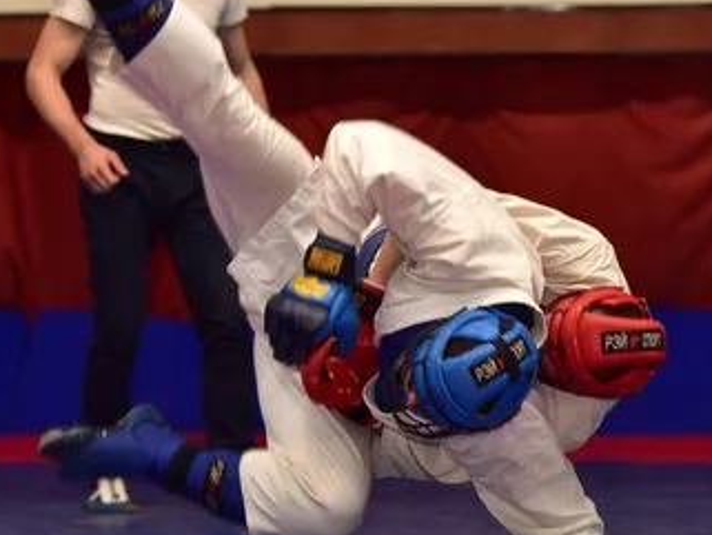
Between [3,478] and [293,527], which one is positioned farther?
[3,478]

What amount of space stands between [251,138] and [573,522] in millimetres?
982

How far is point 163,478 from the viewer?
22.2 ft

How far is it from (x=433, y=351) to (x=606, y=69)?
4248 mm

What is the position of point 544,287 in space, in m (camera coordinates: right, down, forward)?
(0.38, 0.04, 6.89)

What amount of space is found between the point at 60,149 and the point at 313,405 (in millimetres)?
3821

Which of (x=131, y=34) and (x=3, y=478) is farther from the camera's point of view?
(x=3, y=478)

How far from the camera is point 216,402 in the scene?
28.1ft

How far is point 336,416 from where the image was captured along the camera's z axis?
22.4ft

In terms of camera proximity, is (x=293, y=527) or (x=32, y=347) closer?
(x=293, y=527)

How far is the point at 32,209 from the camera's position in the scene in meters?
10.6

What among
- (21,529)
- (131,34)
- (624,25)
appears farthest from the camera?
(624,25)

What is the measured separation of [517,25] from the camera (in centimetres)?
1003

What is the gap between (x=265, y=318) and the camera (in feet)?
20.5

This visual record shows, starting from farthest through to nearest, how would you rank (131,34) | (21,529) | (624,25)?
1. (624,25)
2. (21,529)
3. (131,34)

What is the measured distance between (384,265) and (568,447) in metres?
0.56

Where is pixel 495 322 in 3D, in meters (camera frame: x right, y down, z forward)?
(0.25, 0.10, 6.17)

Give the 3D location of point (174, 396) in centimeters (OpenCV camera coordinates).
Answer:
(-56, 40, 1059)

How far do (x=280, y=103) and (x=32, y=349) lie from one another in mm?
1102

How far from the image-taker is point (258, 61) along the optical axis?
1025 centimetres

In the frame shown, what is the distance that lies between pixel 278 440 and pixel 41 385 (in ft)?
12.6

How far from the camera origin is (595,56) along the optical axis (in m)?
10.2

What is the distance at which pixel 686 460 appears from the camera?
31.8 feet
